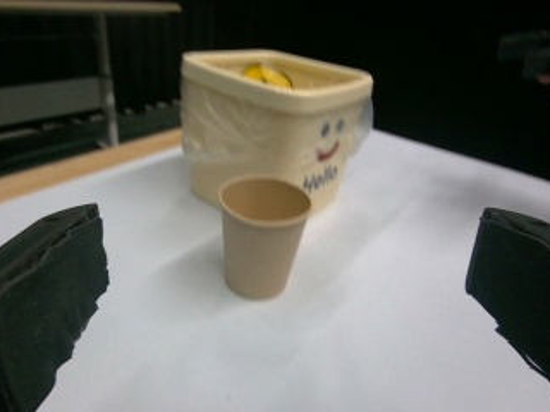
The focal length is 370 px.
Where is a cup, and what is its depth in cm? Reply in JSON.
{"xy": [265, 203], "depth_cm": 32.5}
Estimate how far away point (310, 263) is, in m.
0.353
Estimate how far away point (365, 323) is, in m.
0.294
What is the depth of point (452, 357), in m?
0.272
